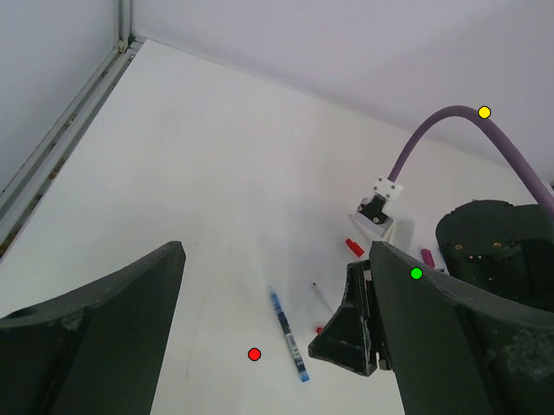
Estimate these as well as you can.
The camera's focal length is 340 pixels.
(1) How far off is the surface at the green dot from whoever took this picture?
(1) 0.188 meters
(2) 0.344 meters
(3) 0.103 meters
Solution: (3) 0.103 meters
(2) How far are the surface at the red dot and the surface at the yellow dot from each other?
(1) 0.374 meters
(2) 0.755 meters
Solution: (2) 0.755 meters
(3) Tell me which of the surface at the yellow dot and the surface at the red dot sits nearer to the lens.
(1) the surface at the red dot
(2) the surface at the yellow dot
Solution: (1) the surface at the red dot
